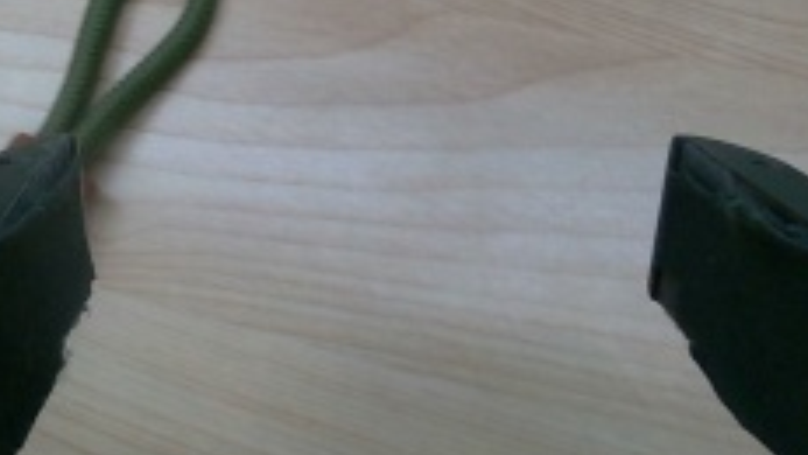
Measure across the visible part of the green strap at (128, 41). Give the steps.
Real size ≈ 2.7 cm
Edge pixels: (84, 19), (181, 67)
Size in the image = √((181 − 84)² + (67 − 19)²) = 108 px
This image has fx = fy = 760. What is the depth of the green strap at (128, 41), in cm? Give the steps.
Depth = focal length × real size ÷ size in the image = 760 × 2.7 ÷ 108 = 19.0 cm
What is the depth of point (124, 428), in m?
0.16
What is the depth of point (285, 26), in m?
0.19
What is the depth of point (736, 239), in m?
0.08
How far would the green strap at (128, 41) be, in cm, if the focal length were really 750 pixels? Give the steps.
Depth = focal length × real size ÷ size in the image = 750 × 2.7 ÷ 108 = 18.8 cm
